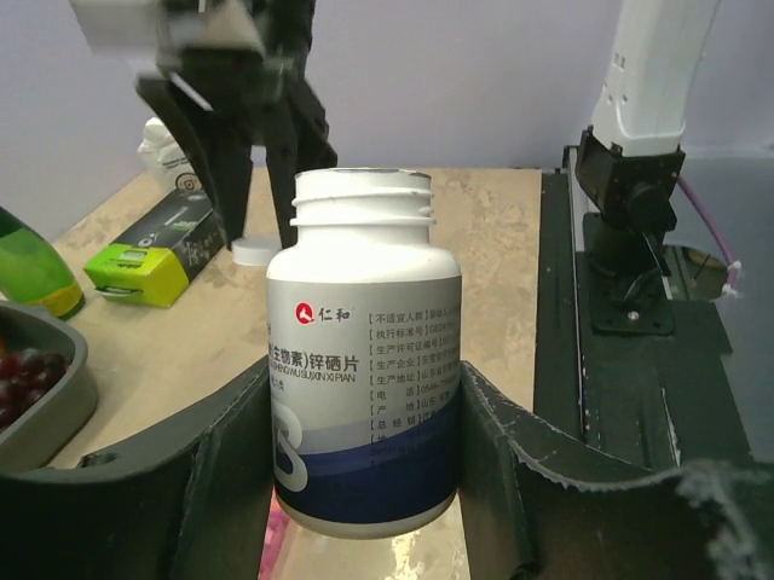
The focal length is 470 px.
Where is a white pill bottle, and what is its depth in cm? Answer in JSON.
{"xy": [367, 299], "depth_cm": 10.1}
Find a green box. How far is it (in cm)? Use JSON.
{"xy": [151, 262], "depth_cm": 53.1}
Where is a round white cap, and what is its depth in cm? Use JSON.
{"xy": [250, 250], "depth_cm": 31.1}
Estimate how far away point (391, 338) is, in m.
0.10
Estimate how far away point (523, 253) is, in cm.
55.2
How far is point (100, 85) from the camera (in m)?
0.76
